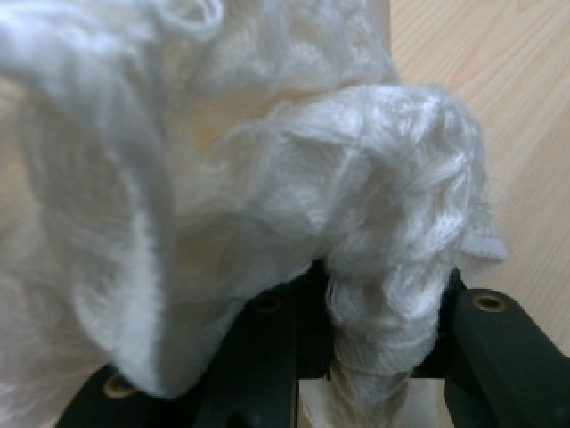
Please verify whether the lens is less than 20 centimeters from the surface at 264,275. Write 1 for yes and 0 for no. -> 1
Please verify whether the lens is less than 3 centimeters from the surface at 255,320. Write 1 for yes and 0 for no. -> 0
Please verify whether the lens is less than 8 centimeters from the surface at 278,227. Write 1 for yes and 0 for no. -> 1
Please verify whether the lens is less than 20 centimeters from the surface at 481,280. Write 1 for yes and 0 for no. -> 1
Please verify whether the lens is less than 50 centimeters from the surface at 465,52. Write 1 for yes and 0 for no. -> 1
Please verify whether the lens is less than 3.2 centimeters from the surface at 333,163. Write 1 for yes and 0 for no. -> 0
Less than 3 centimeters from the camera: is that where the surface at 360,238 is? Write 1 for yes and 0 for no. -> 0
How far do you reckon the surface at 465,52 is from the surface at 360,238, in cm? -> 23.7
